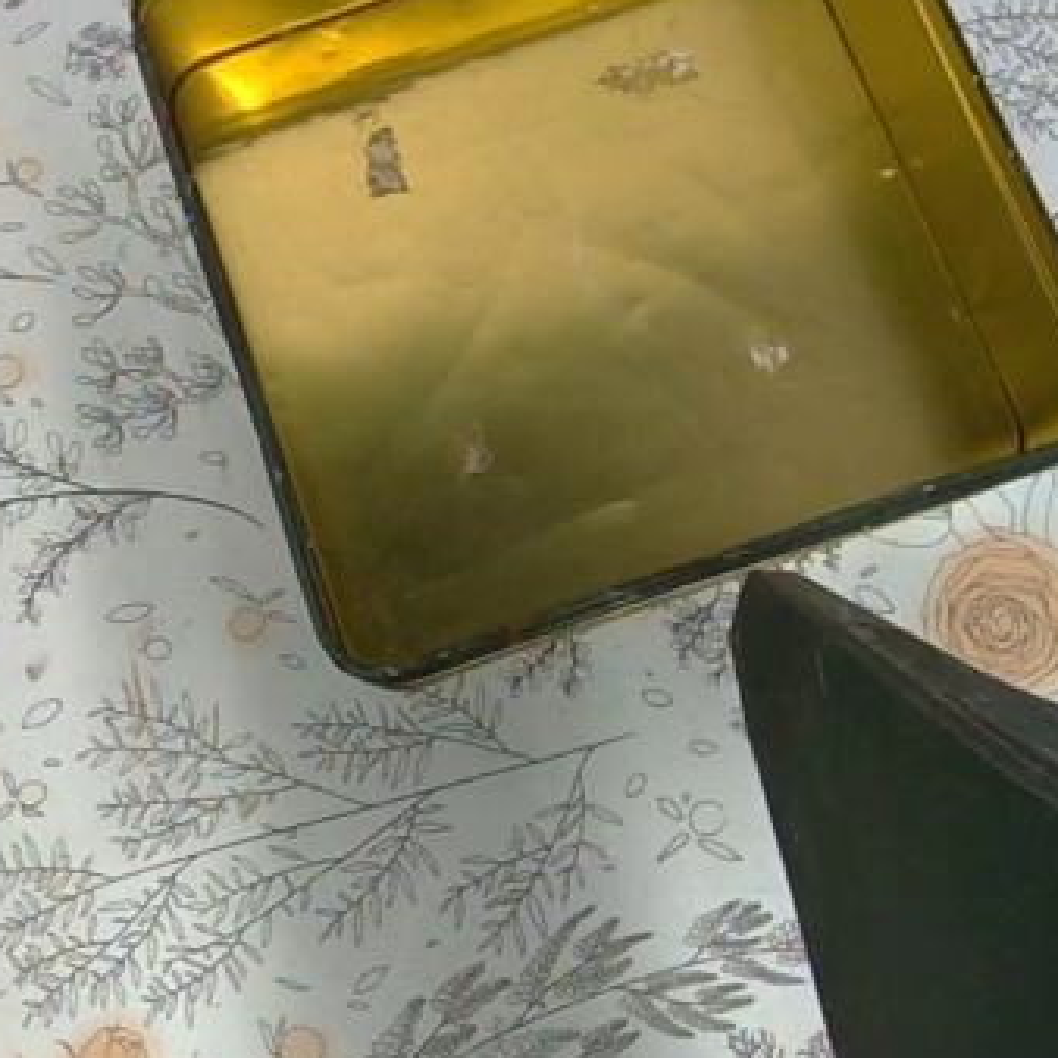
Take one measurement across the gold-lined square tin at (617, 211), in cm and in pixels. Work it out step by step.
Actual span: about 17.9 cm
Opposite edges: (231, 340), (980, 91)
Span in pixels = sqrt((980 - 231)^2 + (340 - 91)^2) = 789 px
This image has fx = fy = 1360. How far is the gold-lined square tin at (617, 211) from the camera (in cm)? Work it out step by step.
Depth = focal length * actual span / span in pixels = 1360 * 17.9 / 789 = 30.9 cm
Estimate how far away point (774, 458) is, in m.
0.321
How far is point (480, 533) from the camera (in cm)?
32.2
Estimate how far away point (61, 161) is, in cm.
35.5
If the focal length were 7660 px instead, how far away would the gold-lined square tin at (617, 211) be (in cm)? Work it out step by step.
Depth = focal length * actual span / span in pixels = 7660 * 17.9 / 789 = 173.8 cm
